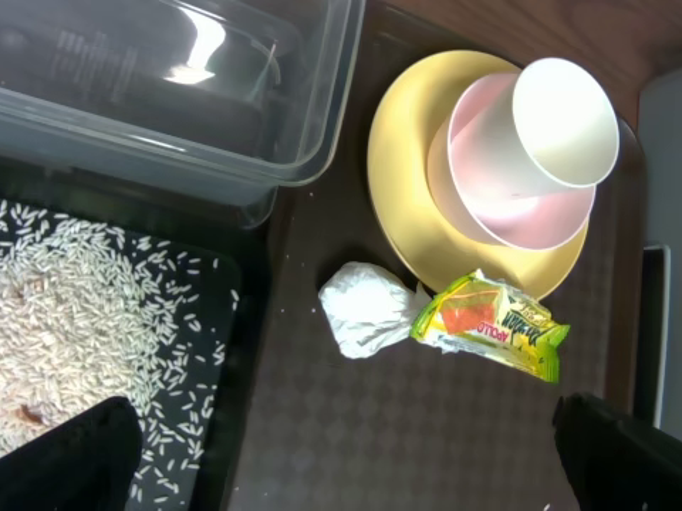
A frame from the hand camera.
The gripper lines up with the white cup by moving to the right.
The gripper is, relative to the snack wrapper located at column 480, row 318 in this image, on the left.
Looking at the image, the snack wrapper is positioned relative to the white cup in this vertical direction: down.
